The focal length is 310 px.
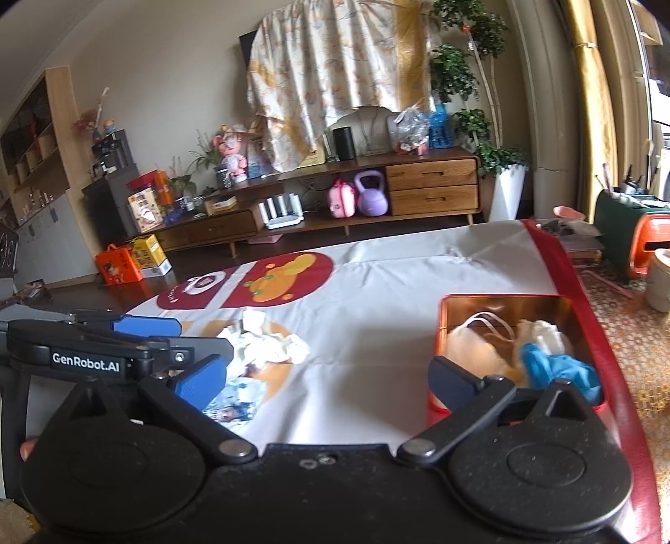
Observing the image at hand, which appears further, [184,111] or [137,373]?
[184,111]

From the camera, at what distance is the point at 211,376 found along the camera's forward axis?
0.352 ft

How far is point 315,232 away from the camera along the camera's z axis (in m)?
2.141

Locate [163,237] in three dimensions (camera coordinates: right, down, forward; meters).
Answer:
(-1.292, -0.369, 2.169)

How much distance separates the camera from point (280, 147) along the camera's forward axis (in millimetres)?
1864

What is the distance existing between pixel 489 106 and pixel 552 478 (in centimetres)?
196.1

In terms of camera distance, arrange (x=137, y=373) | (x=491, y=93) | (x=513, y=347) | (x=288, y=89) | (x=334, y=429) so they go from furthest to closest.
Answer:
(x=288, y=89) → (x=491, y=93) → (x=513, y=347) → (x=334, y=429) → (x=137, y=373)

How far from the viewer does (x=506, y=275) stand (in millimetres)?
490

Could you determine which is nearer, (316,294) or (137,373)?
(137,373)

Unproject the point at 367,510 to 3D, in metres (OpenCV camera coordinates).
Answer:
(0.006, 0.037, 0.041)

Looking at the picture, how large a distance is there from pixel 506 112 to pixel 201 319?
6.173ft

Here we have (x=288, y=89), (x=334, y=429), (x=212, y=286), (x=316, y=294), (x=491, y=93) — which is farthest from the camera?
(x=288, y=89)

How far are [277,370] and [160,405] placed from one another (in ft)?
1.202

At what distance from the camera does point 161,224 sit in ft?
7.113

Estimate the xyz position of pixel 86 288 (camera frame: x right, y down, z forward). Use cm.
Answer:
(-245.1, 3.6, 245.3)

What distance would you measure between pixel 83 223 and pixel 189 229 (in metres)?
1.416

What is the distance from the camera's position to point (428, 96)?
1465mm

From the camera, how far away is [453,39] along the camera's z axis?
1.277m

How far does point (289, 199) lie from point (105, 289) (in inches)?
73.35

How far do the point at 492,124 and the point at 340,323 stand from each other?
167.5 centimetres

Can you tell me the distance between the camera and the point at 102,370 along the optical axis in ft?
0.374

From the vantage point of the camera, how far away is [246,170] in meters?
2.072

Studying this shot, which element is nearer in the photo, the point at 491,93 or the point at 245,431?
the point at 245,431
